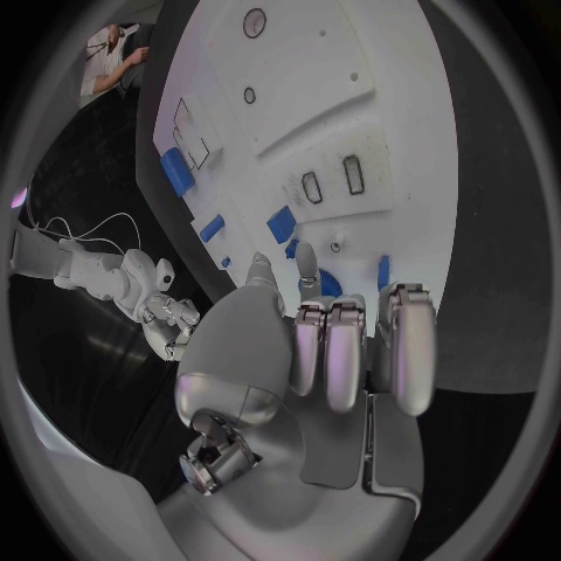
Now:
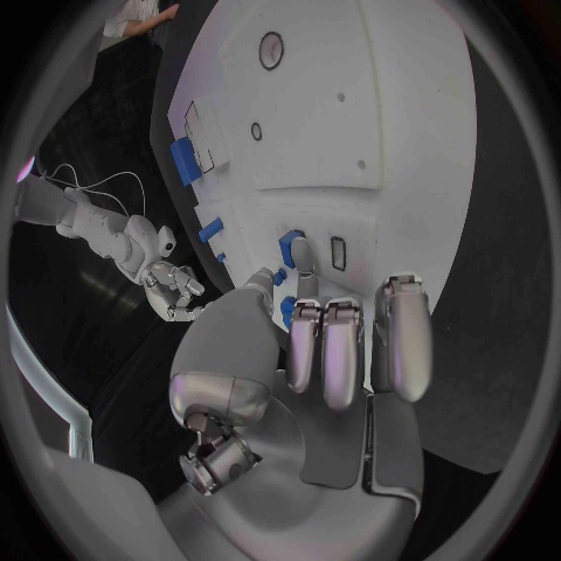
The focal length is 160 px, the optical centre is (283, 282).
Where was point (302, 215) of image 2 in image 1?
[308, 153]
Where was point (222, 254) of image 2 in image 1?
[226, 259]
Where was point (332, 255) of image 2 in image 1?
[347, 180]
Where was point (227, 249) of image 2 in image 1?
[230, 250]
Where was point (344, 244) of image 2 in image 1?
[357, 160]
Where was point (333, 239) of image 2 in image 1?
[345, 160]
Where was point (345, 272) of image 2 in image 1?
[365, 193]
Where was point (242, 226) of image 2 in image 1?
[244, 213]
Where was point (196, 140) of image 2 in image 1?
[187, 140]
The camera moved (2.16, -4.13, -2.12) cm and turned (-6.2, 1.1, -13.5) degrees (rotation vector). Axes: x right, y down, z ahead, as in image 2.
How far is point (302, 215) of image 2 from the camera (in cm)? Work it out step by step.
Same point in image 1: (308, 153)
Lens distortion: too large to triangulate
Depth by eye: about 11.8 cm
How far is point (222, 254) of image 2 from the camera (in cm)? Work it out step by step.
Same point in image 1: (226, 259)
Lens distortion: small
Without the rotation = (226, 259) rotated by (6.2, -1.1, 13.5) degrees = (230, 227)
Shift in y = 227 - 254 = -27 px
Pixels from centre = 227 - 282 = -55 px
Depth = (focal length * move down - pixels from centre * move ahead) / shift = (160 * (-4.13) - (-55) * (-2.12)) / (-27) = (-660.8 - 116.6) / (-27) = -777.4 / (-27) = 28.8 cm
